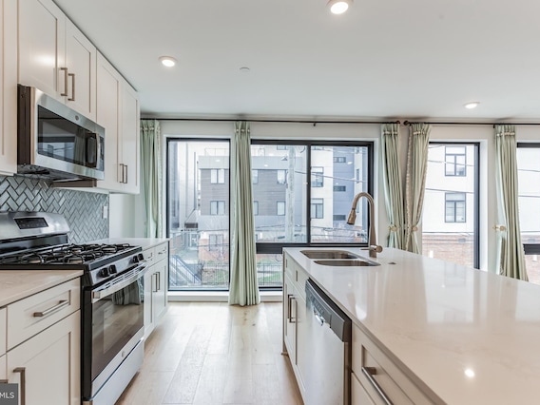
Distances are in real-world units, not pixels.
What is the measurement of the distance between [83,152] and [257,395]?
6.48 ft

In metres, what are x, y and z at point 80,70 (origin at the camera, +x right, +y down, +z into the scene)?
(-1.29, -0.89, 1.96)

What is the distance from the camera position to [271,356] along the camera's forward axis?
2.46 m

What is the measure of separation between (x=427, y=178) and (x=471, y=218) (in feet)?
2.89

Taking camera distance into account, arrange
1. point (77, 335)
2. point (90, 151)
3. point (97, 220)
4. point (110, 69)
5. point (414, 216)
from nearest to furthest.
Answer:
point (77, 335), point (90, 151), point (110, 69), point (97, 220), point (414, 216)

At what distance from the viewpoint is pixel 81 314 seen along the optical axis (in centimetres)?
148

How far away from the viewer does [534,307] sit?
1080mm

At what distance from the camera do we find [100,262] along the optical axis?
63.6 inches

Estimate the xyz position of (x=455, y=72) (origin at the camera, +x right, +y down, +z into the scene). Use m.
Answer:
(1.63, -1.15, 2.70)

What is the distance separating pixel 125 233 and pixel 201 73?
2261 millimetres

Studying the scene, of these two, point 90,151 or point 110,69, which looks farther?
point 110,69

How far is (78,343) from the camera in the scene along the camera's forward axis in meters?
1.47

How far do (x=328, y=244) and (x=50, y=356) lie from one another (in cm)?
347

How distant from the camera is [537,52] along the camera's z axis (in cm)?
238

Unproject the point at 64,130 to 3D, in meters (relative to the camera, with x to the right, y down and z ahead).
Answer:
(-1.22, -0.43, 1.70)

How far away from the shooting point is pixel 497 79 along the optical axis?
286 centimetres

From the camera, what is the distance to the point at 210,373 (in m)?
2.20

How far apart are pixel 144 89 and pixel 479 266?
489cm

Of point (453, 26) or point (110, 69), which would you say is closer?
point (453, 26)

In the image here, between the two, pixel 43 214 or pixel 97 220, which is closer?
pixel 43 214

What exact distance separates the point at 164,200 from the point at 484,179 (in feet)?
14.3

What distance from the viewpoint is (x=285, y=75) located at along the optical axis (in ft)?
8.80

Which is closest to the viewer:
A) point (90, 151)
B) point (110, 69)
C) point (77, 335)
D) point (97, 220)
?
point (77, 335)
